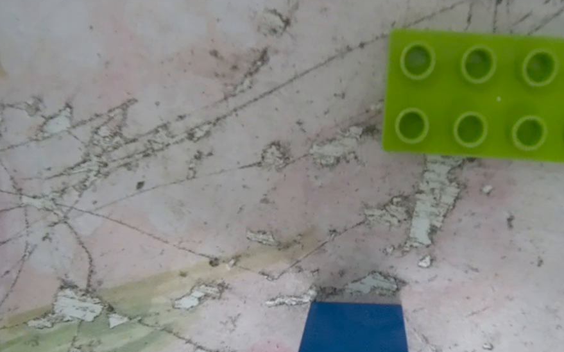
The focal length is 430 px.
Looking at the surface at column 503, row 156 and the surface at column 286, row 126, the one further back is the surface at column 286, row 126.
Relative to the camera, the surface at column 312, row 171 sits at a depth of 13.9 cm.
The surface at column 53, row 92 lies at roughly 15.1 cm from the camera.
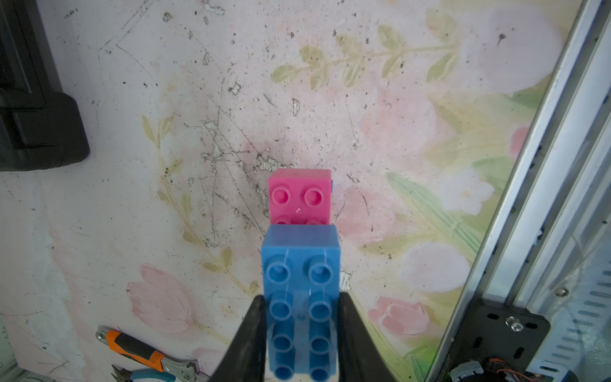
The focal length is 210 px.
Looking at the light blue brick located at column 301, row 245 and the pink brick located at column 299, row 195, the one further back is the pink brick.
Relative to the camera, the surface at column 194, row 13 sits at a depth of 20.1 cm.
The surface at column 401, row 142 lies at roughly 20.1 cm from the camera.
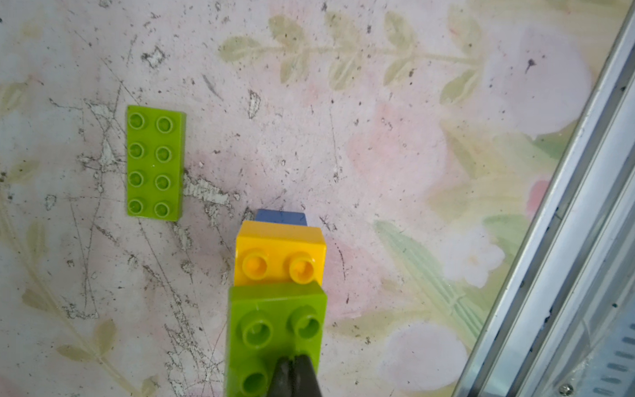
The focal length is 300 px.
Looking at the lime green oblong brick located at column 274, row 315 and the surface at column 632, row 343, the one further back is the surface at column 632, row 343.
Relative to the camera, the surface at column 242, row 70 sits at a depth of 17.9 cm.
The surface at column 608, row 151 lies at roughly 21.3 cm from the camera.
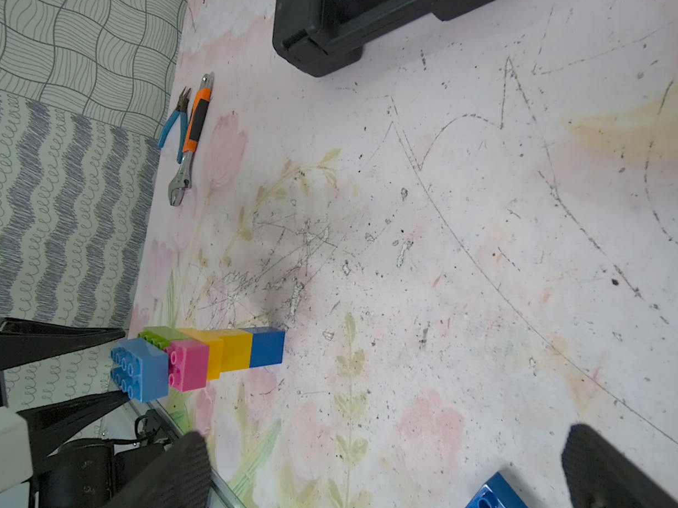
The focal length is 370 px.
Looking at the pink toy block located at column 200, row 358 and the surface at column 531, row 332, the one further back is the pink toy block located at column 200, row 358.
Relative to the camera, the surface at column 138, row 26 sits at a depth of 71.2 cm.
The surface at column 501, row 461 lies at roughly 23.6 cm from the camera.
